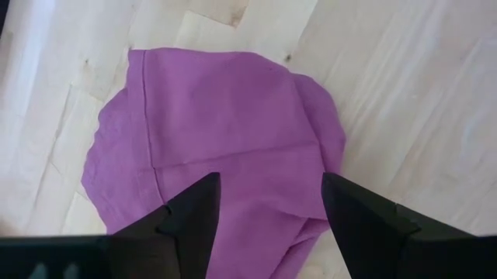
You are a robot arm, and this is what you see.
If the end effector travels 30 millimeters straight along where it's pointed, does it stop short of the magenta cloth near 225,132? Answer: yes
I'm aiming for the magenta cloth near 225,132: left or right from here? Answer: left
